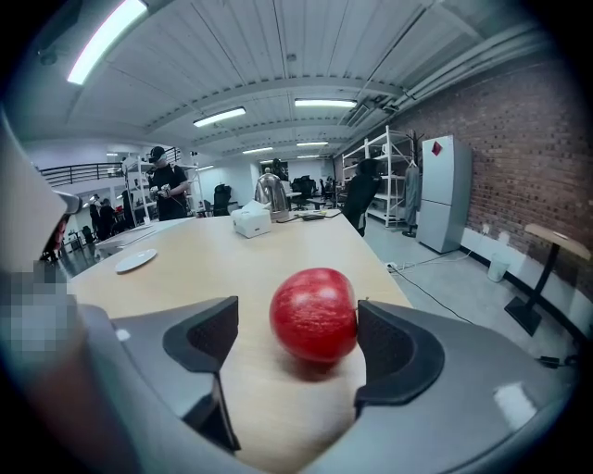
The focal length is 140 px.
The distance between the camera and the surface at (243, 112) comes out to 2.12 meters.
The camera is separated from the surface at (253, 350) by 0.12 meters.
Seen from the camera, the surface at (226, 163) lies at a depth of 4.63 meters.
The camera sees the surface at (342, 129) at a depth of 3.81 meters.
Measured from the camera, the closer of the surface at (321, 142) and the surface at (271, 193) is the surface at (271, 193).
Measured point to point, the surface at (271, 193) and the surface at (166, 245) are 0.47 meters apart.
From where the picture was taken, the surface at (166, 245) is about 0.42 meters away.
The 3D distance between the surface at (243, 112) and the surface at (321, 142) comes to 3.01 meters.
